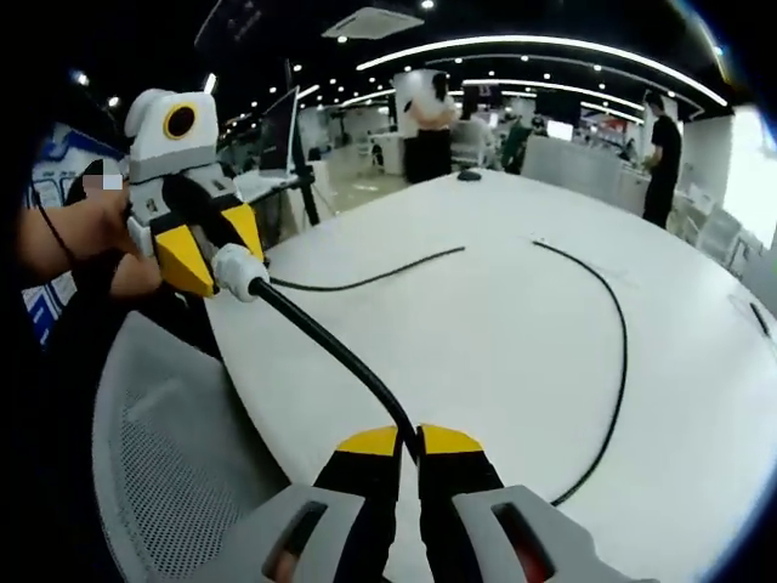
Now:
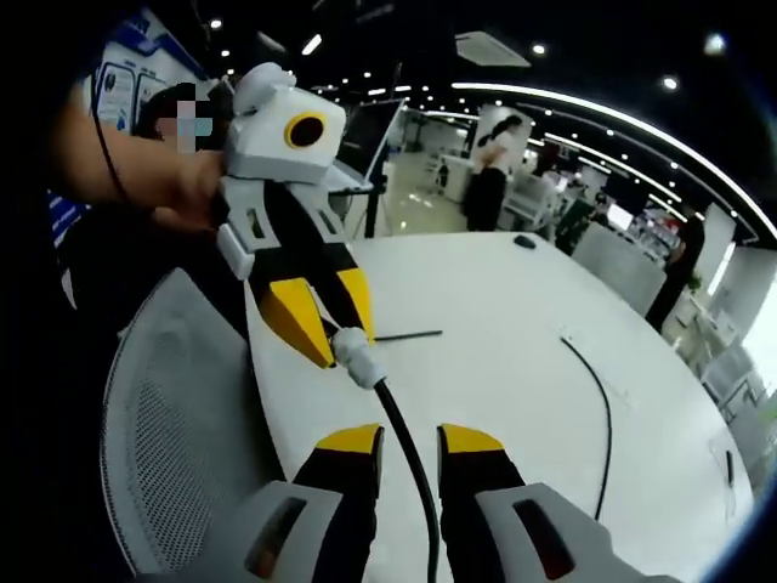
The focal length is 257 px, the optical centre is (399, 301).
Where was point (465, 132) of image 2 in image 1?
[386, 109]
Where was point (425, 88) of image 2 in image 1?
[332, 80]
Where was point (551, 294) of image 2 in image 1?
[511, 211]
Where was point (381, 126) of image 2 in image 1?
[287, 120]
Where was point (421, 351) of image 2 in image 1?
[389, 301]
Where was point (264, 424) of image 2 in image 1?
[255, 430]
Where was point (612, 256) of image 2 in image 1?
[561, 161]
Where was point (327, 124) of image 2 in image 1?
[197, 108]
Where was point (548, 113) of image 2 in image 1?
[458, 61]
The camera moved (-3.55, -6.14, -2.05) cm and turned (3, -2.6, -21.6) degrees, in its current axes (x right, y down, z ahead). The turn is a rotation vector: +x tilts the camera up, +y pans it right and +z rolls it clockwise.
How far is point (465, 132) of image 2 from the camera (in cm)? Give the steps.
Match in image 1: (386, 109)
Lens distortion: too large to triangulate
Estimated depth ≈ 474.2 cm
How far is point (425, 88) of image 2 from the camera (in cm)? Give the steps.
Match in image 1: (332, 80)
Lens distortion: too large to triangulate
Estimated depth ≈ 450.2 cm
